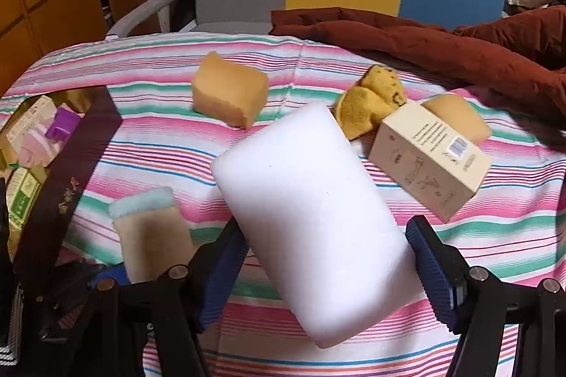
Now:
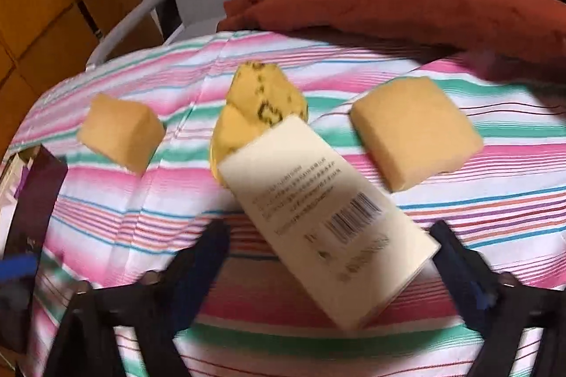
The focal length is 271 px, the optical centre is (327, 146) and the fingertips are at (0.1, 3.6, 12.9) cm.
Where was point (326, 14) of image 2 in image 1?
[393, 45]
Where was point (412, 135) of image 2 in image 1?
[459, 123]
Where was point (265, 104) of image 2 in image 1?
[396, 93]
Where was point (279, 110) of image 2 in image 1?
[401, 97]
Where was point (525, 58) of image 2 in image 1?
[511, 95]
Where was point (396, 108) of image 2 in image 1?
[448, 110]
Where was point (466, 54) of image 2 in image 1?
[474, 87]
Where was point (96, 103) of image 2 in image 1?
[208, 60]
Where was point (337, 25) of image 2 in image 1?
[397, 54]
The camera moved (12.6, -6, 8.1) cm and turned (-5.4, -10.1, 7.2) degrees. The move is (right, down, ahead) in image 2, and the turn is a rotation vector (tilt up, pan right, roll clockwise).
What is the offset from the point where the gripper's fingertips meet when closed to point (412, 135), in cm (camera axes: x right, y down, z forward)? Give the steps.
In image 1: (459, 123)
Lens distortion: too large to triangulate
Estimated depth ≈ 14.2 cm
Right of the camera = (x - centre x) * depth / focal length = (412 - 327) * 14.2 / 271 = 4.5 cm
Down from the camera = (y - centre y) * depth / focal length = (135 - 146) * 14.2 / 271 = -0.6 cm
Offset = (right, down, depth) - fingertips = (4.5, -0.6, 14.2) - (0.1, 3.6, 12.9) = (4.4, -4.2, 1.3) cm
Would the fingertips close on that exact spot? no
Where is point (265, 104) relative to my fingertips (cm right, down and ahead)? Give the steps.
In image 1: (396, 93)
Lens distortion: small
With the camera's turn undone = (396, 93) rotated by (5.4, 10.1, -7.2) degrees = (443, 49)
Disparity in x = 443 - 265 = 178 px
Pixels from centre = 443 - 327 = 116 px
Depth = (focal length * move right - pixels from centre * move ahead) / disparity = (271 * 12.6 - 116 * 8.1) / 178 = (3414.6 - 939.6) / 178 = 2475 / 178 = 13.9 cm
Right of the camera = (x - centre x) * depth / focal length = (265 - 327) * 13.9 / 271 = -3.2 cm
Down from the camera = (y - centre y) * depth / focal length = (104 - 146) * 13.9 / 271 = -2.2 cm
Offset = (right, down, depth) - fingertips = (-3.2, -2.2, 13.9) - (0.1, 3.6, 12.9) = (-3.3, -5.8, 1.0) cm
Would the fingertips close on that exact spot? no
